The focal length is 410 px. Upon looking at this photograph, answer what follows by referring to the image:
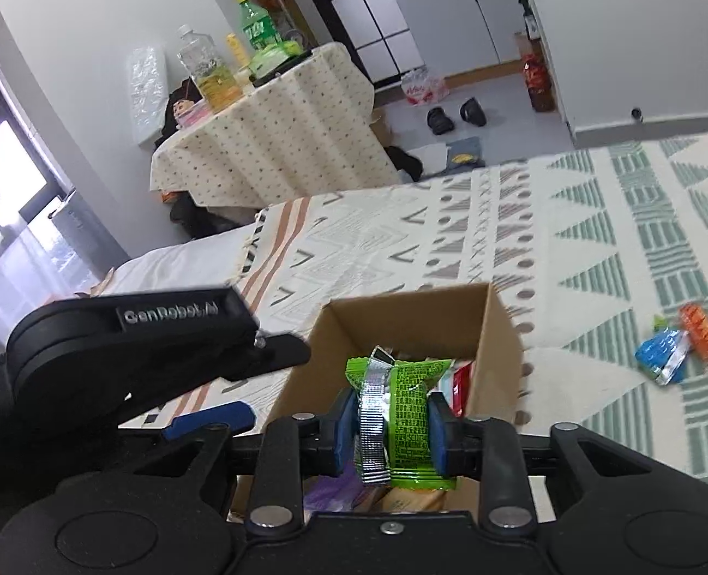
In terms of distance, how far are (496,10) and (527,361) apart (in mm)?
2487

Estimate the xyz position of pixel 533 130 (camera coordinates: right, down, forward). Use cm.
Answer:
(76.3, -69.2, 155.0)

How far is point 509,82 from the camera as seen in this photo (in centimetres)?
207.1

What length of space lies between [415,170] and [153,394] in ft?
5.382

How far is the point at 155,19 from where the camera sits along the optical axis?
4.465ft

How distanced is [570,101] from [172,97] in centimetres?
160.5

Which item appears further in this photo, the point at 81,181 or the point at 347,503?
the point at 81,181

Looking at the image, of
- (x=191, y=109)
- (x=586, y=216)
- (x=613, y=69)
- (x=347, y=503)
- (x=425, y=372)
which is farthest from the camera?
(x=613, y=69)

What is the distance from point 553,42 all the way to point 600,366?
138.5 cm

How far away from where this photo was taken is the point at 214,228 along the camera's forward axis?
4.694ft

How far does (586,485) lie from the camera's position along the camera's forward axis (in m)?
0.058

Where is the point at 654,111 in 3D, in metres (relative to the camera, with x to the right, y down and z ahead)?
(1.107, -0.684, 1.113)

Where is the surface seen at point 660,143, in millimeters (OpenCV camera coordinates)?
(431, -213, 434)

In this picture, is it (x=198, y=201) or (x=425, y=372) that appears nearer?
(x=425, y=372)

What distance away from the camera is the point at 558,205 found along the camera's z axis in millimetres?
455

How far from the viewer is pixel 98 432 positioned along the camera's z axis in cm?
11.1

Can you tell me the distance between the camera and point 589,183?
460 millimetres

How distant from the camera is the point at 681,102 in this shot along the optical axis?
3.371 feet

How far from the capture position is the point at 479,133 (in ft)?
5.696

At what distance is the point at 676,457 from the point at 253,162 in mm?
854

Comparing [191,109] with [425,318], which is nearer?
[425,318]

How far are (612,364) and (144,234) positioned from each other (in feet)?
5.546

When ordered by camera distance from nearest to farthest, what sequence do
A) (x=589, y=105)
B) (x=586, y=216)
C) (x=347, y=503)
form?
(x=347, y=503) → (x=586, y=216) → (x=589, y=105)
